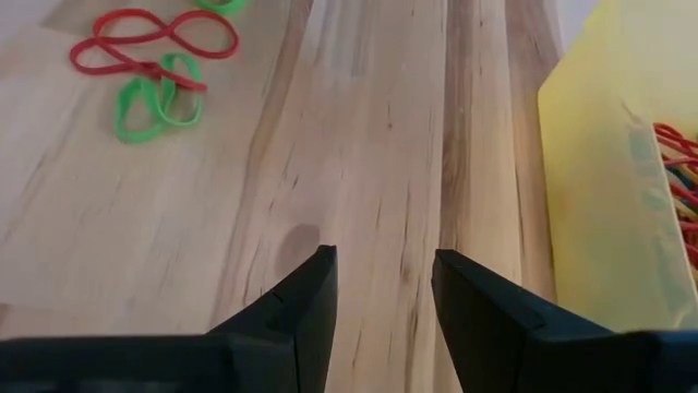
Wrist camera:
* **depth reading for the translucent yellow bin at pixel x=622, y=85:** 15.3 cm
* **left or right the translucent yellow bin at pixel x=622, y=85:** Right
* **Tool tip up/down in camera frame to the translucent yellow bin at pixel x=622, y=85:** Up
